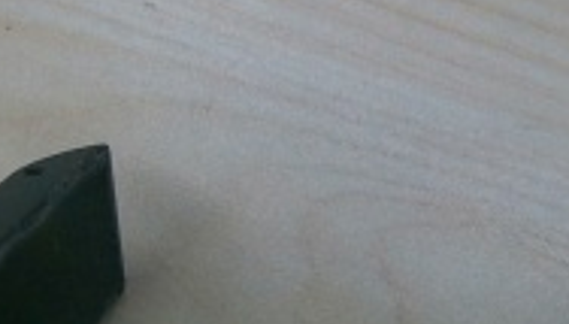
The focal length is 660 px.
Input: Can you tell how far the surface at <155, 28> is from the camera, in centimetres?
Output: 12.5 centimetres or so.
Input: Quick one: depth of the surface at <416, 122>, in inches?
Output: It's 4.4 inches away.
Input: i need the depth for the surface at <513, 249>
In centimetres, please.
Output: It's roughly 10.0 centimetres from the lens.
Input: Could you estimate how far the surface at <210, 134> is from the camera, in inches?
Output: It's roughly 4.5 inches from the lens.
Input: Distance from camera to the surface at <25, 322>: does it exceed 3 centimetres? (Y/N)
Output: Y.
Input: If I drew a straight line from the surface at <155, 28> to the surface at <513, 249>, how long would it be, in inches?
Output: Just about 3.0 inches.
